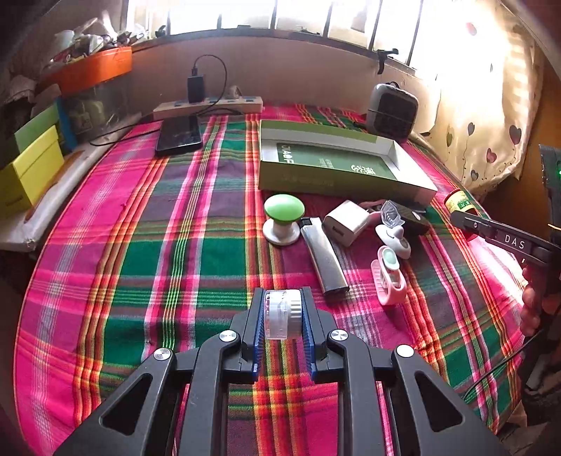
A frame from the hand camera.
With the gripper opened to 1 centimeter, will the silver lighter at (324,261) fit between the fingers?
no

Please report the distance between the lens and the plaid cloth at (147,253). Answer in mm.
165 millimeters

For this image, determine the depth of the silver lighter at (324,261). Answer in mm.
170 millimeters

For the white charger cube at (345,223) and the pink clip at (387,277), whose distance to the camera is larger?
the white charger cube

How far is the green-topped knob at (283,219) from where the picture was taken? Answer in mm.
166 millimeters

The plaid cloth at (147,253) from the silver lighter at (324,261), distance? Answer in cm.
15.3 centimeters

